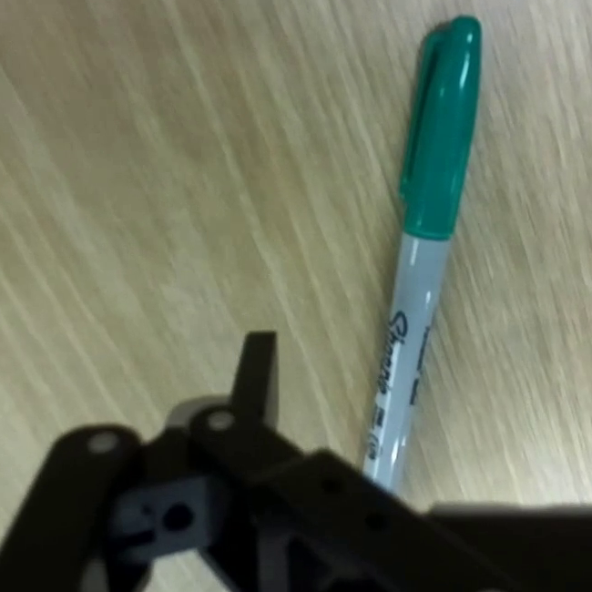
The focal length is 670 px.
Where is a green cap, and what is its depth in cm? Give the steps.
Location: (437, 138)
Edge pixels: (422, 238), (460, 16)
Apparent size = sqrt((460 - 422)**2 + (238 - 16)**2) = 225 px
Physical size ~ 5.2 cm
Depth = focal length * physical size / apparent size = 670 * 5.2 / 225 = 15.5 cm
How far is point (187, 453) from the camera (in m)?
0.11
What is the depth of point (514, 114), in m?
0.17
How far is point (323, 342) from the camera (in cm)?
18.3
